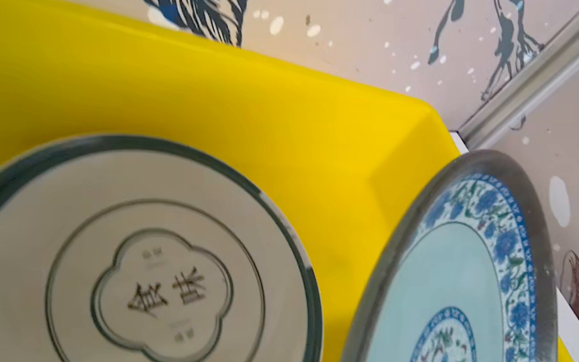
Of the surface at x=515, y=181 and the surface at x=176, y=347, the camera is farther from the surface at x=176, y=347.
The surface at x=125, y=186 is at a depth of 0.27 m.
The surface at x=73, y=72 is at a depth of 0.25 m.
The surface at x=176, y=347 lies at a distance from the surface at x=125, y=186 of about 0.10 m.
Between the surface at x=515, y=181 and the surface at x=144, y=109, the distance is 0.22 m.
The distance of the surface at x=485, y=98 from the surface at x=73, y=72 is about 0.55 m.
